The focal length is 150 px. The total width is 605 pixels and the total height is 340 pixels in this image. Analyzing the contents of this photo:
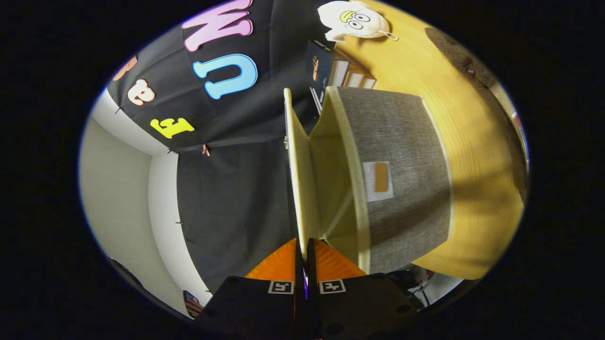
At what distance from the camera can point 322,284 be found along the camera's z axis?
0.207 ft

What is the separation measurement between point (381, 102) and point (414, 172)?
10.1 cm

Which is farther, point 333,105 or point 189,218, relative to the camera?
point 189,218

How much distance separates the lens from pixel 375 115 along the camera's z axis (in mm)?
146

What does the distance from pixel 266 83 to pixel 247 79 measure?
4.31 inches

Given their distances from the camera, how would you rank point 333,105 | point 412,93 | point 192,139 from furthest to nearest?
point 192,139
point 412,93
point 333,105

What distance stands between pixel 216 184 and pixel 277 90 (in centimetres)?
87.9

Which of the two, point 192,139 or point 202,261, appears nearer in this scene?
point 202,261

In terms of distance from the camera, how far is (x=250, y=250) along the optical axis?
920mm

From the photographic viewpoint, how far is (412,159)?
145 mm

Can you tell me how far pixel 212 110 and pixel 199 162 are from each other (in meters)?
0.570

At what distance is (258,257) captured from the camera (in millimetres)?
910

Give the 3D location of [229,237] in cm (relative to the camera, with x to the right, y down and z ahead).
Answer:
(-55.7, 50.8, 93.0)

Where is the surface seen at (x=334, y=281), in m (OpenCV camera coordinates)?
(0.015, 0.066, 0.065)

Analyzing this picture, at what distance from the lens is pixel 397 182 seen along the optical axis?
13.9 centimetres

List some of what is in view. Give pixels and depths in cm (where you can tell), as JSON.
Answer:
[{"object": "lid", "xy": [297, 179]}, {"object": "dark round mat", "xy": [453, 49]}, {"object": "storage box", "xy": [397, 179], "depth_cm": 14.0}]

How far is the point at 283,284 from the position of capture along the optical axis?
2.44 inches

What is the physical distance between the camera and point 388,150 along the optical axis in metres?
0.142
